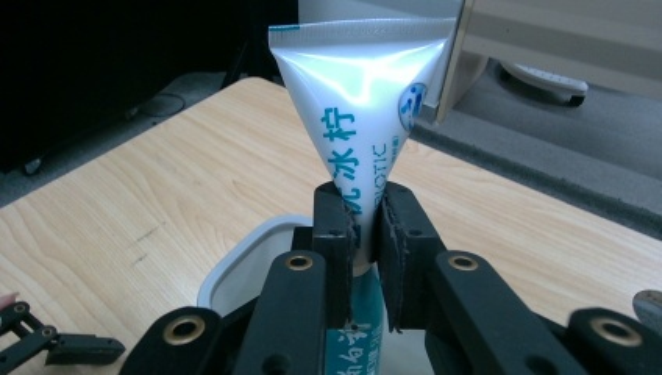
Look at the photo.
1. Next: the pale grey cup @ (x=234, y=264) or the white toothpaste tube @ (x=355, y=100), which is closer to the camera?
It's the white toothpaste tube.
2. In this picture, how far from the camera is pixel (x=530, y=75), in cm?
Looks like 158.0 centimetres.
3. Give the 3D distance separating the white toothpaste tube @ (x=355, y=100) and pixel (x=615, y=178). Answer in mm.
Close to 1579 millimetres.
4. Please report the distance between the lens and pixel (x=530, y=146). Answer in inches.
Depth: 54.5 inches.
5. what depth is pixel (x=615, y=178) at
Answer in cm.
Roughly 125.3 centimetres.
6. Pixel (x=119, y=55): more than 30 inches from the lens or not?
Yep
